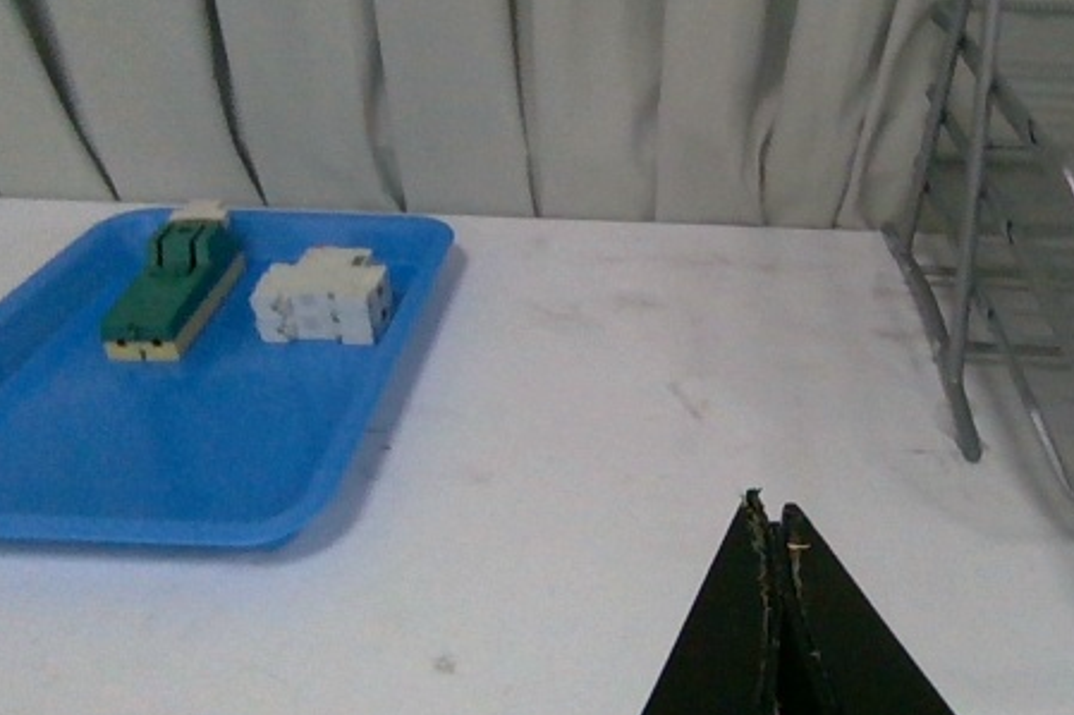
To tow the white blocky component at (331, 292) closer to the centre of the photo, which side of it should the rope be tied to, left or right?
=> right
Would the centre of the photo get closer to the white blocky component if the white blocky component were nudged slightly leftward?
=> no
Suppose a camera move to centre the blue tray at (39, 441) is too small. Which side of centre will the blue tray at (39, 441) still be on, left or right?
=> left
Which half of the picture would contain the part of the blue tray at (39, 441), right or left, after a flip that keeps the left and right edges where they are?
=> left
